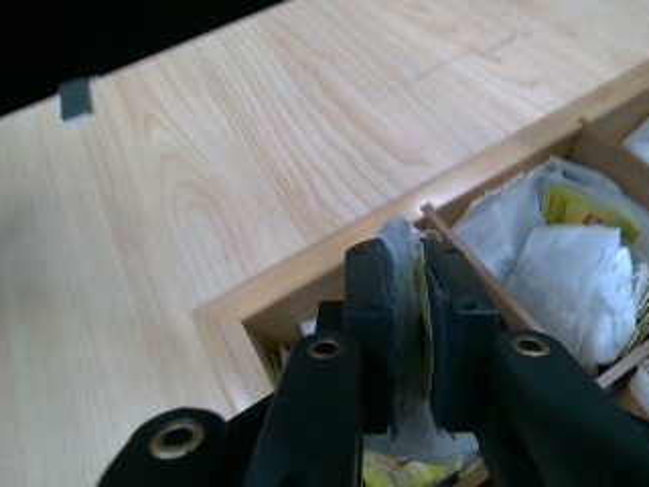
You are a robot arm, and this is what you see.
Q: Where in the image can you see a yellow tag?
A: x=424, y=313
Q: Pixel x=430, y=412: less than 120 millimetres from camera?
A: yes
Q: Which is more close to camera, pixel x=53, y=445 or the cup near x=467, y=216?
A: cup not visible
